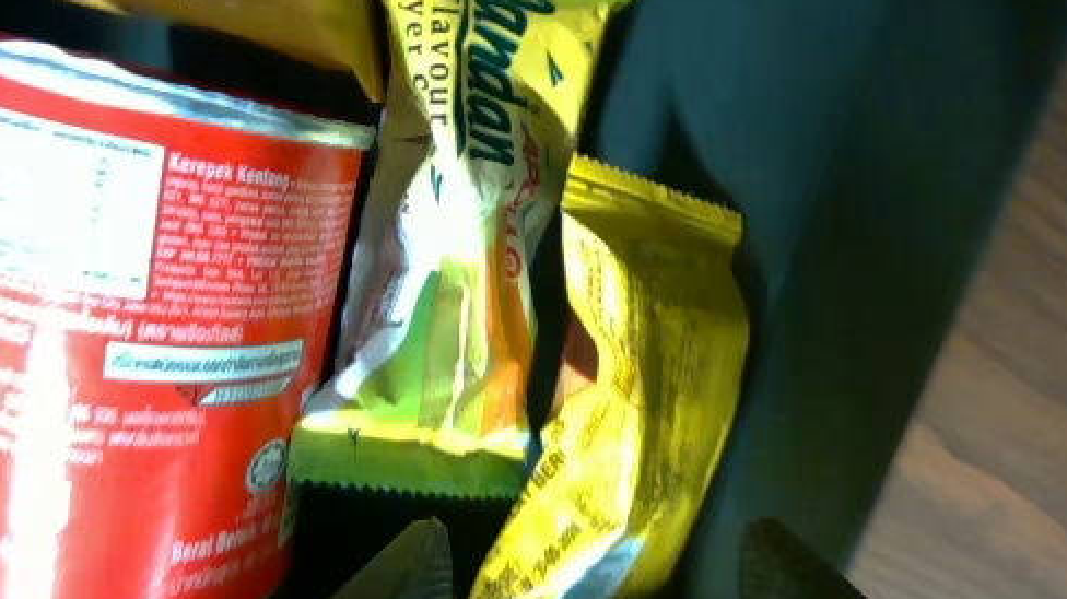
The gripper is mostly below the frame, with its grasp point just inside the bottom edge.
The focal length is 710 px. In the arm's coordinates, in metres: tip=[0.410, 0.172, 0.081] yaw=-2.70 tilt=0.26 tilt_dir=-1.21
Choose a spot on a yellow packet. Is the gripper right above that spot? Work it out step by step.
Yellow packet: at (589, 543)
Where the gripper would land: (581, 445)
Offset right in the picture ≈ 0.001 m
Offset up in the picture ≈ -0.021 m
Picture right, in the arm's axes = (cos(yaw), sin(yaw)) = (cos(-2.70), sin(-2.70)) = (-0.904, -0.427)
Picture up, in the arm's axes = (-sin(yaw), cos(yaw)) = (0.427, -0.904)
Move = offset right × picture right + offset up × picture up = 0.001 × (-0.904, -0.427) + (-0.021) × (0.427, -0.904) = (-0.010, 0.019) m
New position = tip + move = (0.410, 0.172) + (-0.010, 0.019) = (0.400, 0.191) m
Distance to move = √((-0.010)² + 0.019²) = 0.021 m
Lined up (within 0.02 m)? 0.021 ≥ 0.02, so no
